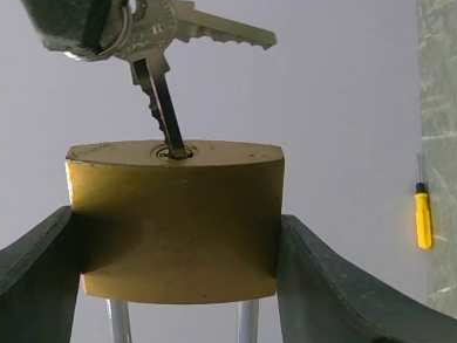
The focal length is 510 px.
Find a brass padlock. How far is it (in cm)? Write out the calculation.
Location: (176, 217)
Opposite edges: (79, 222), (279, 222)
Span in pixels = 279 - 79 = 200 px
Actual span: about 5.3 cm
Depth = focal length * actual span / span in pixels = 510 * 5.3 / 200 = 13.5 cm
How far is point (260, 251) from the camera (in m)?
0.134
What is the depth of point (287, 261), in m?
0.124
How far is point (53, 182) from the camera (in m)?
0.711
